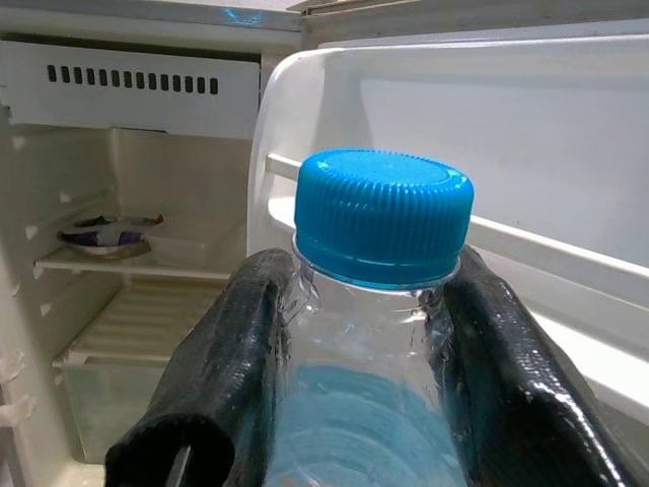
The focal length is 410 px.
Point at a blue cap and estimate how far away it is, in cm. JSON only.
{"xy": [381, 217], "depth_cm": 6.3}
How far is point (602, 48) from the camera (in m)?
0.205
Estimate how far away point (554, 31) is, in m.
0.225
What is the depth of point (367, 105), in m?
0.336
